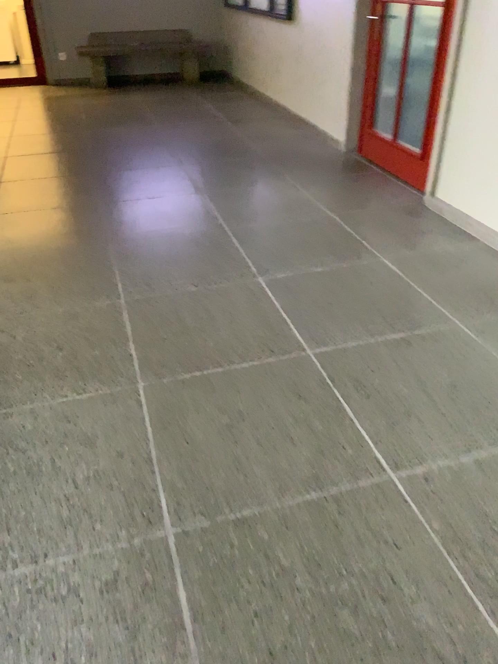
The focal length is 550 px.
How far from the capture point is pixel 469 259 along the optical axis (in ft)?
9.64

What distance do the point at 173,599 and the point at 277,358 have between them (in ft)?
3.45

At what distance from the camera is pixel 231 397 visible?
6.62ft

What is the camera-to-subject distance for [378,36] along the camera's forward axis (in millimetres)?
3998

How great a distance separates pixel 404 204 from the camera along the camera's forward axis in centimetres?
360

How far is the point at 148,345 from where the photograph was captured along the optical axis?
90.4 inches

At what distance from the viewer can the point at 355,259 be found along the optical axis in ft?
9.69

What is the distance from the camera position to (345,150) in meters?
4.59

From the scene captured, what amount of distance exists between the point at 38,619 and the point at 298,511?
0.72 m

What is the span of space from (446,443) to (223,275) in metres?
1.43

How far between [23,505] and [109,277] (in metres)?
1.42

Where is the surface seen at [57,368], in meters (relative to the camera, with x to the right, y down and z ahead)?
(-0.75, 0.17, 2.17)

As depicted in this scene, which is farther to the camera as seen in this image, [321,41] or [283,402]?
[321,41]

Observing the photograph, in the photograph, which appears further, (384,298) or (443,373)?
(384,298)

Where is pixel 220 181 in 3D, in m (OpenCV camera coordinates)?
(-0.20, -1.06, 4.07)

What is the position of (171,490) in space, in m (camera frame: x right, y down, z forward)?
(-0.23, 0.50, 1.66)

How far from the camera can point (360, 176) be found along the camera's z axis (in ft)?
13.6

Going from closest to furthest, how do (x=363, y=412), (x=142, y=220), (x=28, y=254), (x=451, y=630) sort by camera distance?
1. (x=451, y=630)
2. (x=363, y=412)
3. (x=28, y=254)
4. (x=142, y=220)

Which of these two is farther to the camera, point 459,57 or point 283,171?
point 283,171

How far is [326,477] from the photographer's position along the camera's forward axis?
169cm

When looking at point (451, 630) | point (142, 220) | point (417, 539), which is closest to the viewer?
point (451, 630)

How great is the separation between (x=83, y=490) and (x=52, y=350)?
2.61ft

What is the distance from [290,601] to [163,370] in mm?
1031
